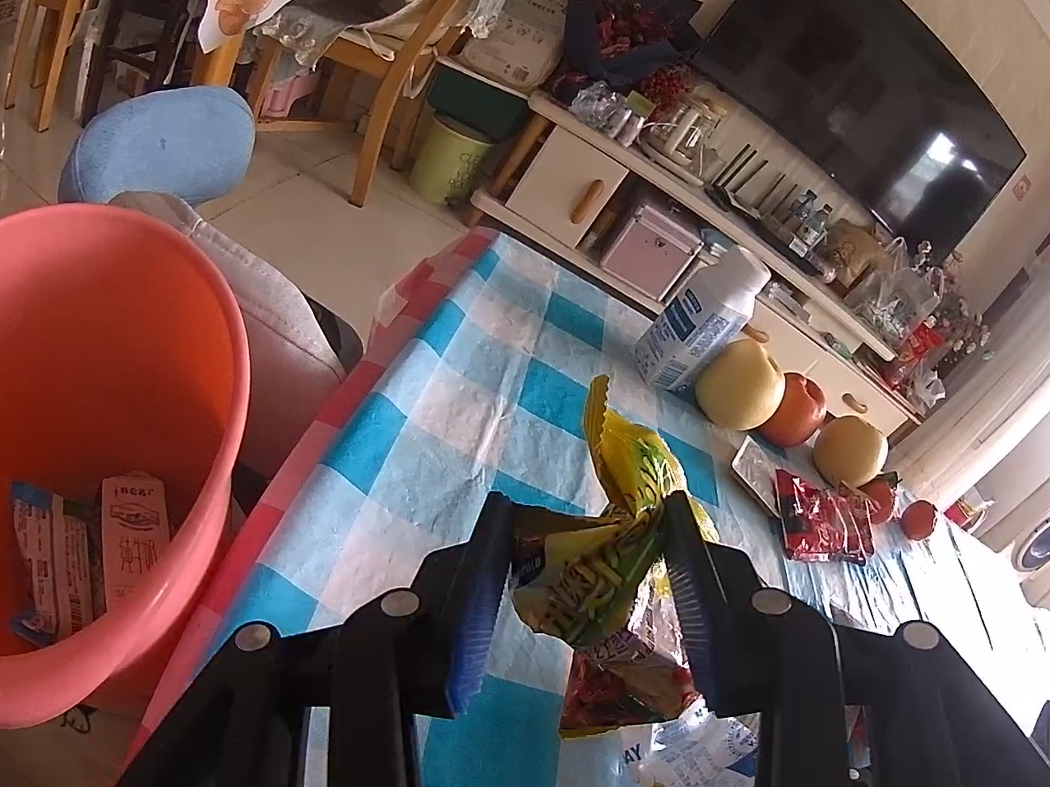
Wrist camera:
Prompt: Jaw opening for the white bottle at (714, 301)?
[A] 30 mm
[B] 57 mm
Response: [B] 57 mm

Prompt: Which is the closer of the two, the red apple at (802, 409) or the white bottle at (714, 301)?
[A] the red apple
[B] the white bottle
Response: [B] the white bottle

